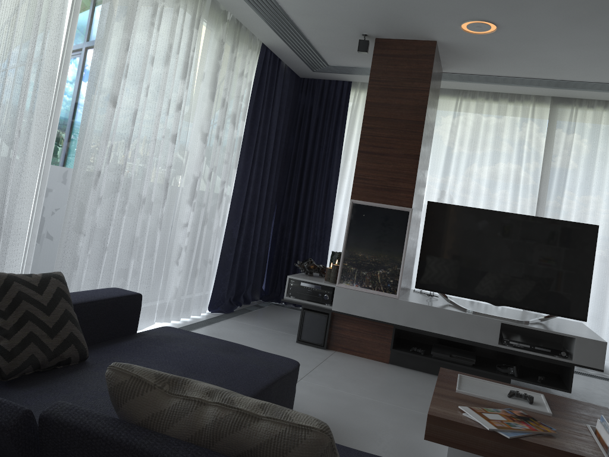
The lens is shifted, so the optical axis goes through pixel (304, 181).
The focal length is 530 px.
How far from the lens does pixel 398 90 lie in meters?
4.23

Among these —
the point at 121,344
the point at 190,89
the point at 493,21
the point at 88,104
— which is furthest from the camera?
the point at 190,89

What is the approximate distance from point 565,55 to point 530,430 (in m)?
3.02

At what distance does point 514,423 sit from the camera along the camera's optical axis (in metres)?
2.07

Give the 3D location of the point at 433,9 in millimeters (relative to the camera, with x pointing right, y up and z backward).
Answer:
(887, 1177, -3601)

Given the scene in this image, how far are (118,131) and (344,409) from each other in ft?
7.05

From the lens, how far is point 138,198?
11.6ft

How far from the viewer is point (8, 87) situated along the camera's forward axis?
8.48 feet

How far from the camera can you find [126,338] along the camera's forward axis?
256 centimetres

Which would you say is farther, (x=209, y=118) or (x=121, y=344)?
(x=209, y=118)

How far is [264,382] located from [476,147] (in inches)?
155

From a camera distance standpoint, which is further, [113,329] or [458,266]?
[458,266]

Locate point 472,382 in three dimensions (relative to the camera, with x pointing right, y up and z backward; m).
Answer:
(0.83, -1.00, -2.61)

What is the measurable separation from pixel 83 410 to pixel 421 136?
138 inches

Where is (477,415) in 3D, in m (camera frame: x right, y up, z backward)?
(0.69, -0.93, -2.10)

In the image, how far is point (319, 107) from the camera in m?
5.95

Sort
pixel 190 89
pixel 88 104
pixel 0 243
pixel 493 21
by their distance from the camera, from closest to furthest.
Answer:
pixel 0 243
pixel 88 104
pixel 493 21
pixel 190 89

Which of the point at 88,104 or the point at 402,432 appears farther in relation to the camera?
the point at 88,104

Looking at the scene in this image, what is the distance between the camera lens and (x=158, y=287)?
12.9 feet

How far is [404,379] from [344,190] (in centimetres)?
255

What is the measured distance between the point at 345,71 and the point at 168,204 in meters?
2.48

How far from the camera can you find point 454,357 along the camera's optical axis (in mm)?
3863

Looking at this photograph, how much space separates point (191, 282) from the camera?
440cm
